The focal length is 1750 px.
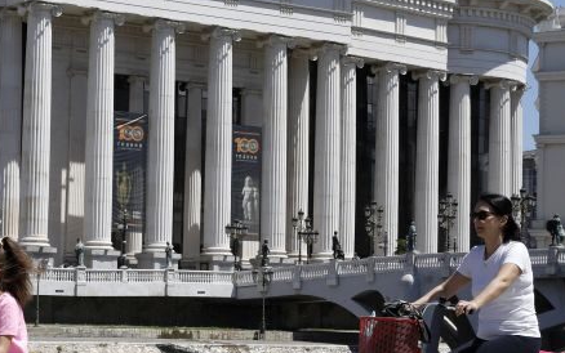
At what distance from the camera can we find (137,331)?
244 ft

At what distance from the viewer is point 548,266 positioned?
70713 mm

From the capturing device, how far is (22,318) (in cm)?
1518

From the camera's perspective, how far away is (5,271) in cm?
1472

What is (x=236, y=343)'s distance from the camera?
68.9m

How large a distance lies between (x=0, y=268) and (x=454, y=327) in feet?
14.7

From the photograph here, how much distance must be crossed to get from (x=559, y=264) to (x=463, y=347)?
54484mm

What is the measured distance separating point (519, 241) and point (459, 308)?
124cm

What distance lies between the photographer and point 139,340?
221 feet

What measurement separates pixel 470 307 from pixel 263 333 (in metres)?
59.7

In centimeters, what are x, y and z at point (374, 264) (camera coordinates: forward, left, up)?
(8020, -417, -401)

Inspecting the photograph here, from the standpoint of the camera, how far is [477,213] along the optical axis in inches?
678

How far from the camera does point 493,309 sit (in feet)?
54.7

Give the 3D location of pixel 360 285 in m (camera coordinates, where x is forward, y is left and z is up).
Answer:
(80.36, -3.54, -4.96)

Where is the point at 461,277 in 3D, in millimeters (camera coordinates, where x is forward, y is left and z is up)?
(17108, -1719, -977)

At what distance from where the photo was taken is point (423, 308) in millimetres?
16185

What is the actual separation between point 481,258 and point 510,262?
51 cm
